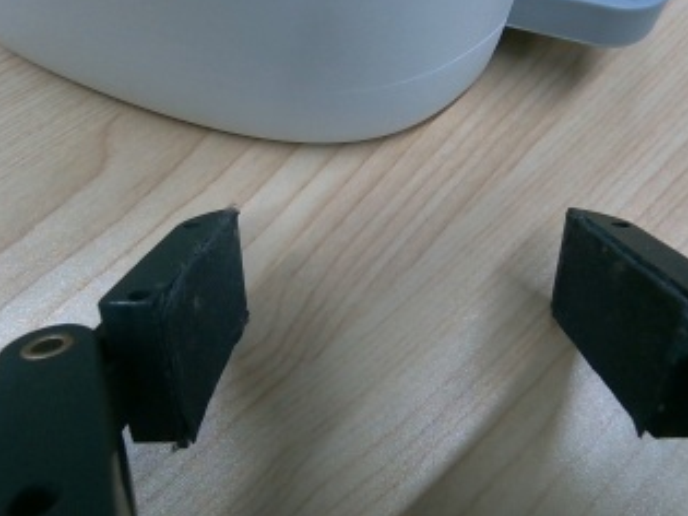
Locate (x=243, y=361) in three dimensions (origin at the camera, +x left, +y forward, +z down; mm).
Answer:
(21, 101, 22)

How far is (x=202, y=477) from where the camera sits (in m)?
0.092

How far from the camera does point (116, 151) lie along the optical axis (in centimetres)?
12.5

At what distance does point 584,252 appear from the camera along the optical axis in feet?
0.259

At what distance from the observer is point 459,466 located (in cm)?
9.0

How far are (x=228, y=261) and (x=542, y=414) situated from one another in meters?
0.069

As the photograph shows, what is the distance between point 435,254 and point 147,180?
2.90 inches

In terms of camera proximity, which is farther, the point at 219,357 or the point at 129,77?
the point at 129,77

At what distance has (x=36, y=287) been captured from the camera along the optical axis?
110mm

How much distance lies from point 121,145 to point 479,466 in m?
0.115

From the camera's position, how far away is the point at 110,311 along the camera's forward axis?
6.6 centimetres

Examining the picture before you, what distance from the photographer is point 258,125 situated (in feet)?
0.381

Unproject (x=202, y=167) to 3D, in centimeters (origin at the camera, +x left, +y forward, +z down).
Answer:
(3.6, 12.2, -2.3)

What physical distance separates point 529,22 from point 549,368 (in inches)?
3.17

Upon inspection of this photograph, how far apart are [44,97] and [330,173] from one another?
84 mm

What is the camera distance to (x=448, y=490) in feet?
0.291

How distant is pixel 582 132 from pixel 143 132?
11.7 centimetres

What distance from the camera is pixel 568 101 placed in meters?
0.128

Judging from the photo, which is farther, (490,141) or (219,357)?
(490,141)

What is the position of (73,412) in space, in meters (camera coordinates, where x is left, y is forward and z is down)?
(0.031, 0.056, 0.018)

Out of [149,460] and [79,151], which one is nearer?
[149,460]
